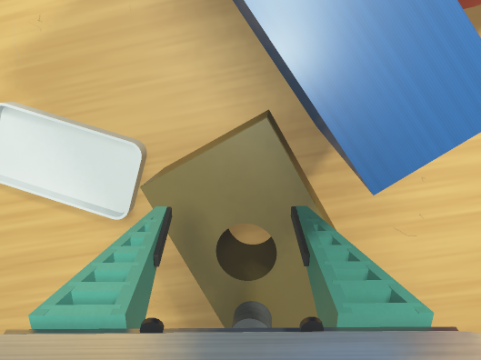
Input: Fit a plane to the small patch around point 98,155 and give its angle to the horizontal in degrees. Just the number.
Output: 0
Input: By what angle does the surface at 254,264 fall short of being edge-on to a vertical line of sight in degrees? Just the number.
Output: 0
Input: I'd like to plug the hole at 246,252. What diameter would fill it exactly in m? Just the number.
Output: 0.030
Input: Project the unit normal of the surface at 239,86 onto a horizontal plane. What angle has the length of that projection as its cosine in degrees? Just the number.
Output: 90
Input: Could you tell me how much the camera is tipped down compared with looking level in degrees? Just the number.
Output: 75
